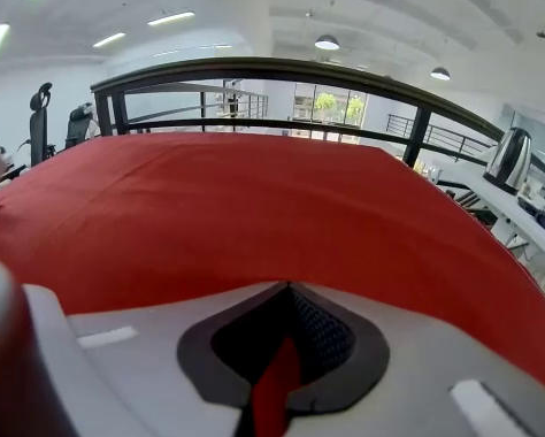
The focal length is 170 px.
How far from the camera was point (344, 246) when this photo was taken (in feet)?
0.54

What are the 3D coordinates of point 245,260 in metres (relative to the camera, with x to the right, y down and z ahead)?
(-0.023, 0.036, 0.150)

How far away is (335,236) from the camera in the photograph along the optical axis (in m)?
0.18

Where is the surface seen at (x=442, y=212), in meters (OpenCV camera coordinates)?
(0.277, -0.003, 0.212)

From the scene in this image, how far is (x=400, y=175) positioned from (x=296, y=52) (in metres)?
7.14

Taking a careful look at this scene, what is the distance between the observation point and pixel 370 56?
3889mm

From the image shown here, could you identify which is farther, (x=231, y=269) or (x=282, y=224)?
(x=282, y=224)

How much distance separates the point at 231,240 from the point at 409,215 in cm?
23.7

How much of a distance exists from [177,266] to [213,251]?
0.110 ft

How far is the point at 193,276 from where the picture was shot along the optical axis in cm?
13.4

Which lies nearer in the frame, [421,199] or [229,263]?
[229,263]

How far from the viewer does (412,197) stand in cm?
24.7

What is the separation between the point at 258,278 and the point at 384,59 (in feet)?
24.71

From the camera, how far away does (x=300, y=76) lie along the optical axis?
1.633ft

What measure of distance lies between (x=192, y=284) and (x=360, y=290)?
136 millimetres

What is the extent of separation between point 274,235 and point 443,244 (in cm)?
20.8

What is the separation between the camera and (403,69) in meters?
3.89

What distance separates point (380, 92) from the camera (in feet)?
1.62

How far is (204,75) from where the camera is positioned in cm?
50.5

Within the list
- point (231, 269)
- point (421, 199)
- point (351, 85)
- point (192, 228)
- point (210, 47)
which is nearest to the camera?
point (231, 269)

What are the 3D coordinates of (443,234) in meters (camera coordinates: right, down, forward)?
(0.227, 0.027, 0.173)

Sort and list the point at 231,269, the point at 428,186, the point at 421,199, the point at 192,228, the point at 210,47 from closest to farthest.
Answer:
the point at 231,269 → the point at 192,228 → the point at 421,199 → the point at 428,186 → the point at 210,47

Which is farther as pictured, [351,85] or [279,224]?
[351,85]
